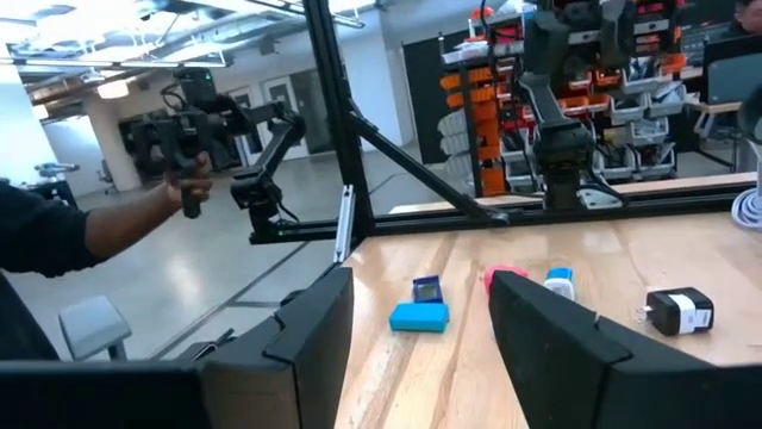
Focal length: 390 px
1. Please report the up or down distance, in the wrist camera image, between the gripper's pointing line and the black charger. Measure in millimeters.
135 millimeters down.
2. Advance the TCP 600 millimeters along its approach direction: would it remain short of the blue-and-white plug adapter? Yes or no?
No.
3. Estimate the left/right move needed to align the gripper with the block at pixel x=419, y=317. Measure in millimeters.
30 millimeters right.
4. How far away from the viewer does the black charger sit, in millimeters?
328 millimeters.
